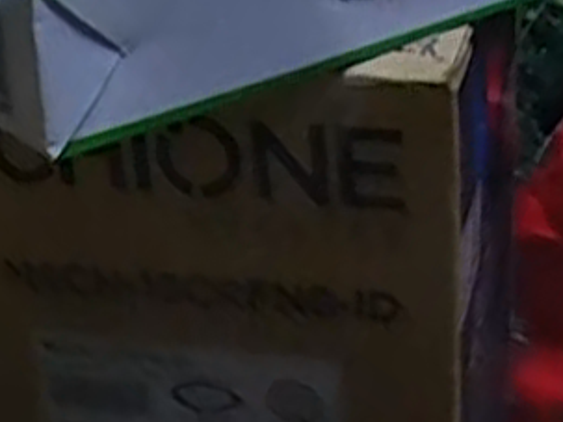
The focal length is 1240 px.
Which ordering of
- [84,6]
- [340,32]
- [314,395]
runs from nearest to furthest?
1. [84,6]
2. [340,32]
3. [314,395]

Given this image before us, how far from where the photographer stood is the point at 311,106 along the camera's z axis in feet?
1.670

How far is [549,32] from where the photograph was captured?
1.148 meters

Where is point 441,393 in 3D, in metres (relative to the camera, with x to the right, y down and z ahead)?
(0.072, 0.082, 0.564)

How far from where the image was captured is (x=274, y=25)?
46.2 cm

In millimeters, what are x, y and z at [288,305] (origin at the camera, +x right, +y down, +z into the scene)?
(3, 42, 558)

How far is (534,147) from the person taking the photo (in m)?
1.090

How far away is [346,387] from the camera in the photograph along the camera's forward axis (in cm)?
57.3

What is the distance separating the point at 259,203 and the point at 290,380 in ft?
0.305

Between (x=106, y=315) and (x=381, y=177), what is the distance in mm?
153

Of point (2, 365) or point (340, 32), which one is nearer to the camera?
point (340, 32)

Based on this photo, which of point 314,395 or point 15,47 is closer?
point 15,47

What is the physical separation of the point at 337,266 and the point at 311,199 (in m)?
0.033

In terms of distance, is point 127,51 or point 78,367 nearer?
point 127,51

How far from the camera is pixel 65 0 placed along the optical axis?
40.7 centimetres

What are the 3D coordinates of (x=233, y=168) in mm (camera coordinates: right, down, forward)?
(-21, -18, 530)

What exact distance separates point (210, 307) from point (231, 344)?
0.072 feet

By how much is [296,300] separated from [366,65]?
0.118m

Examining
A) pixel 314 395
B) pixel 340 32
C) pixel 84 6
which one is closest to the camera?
pixel 84 6

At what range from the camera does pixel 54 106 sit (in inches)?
16.38

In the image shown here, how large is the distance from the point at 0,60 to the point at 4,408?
0.255 meters

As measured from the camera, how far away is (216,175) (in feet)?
1.752

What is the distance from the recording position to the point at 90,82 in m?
0.422
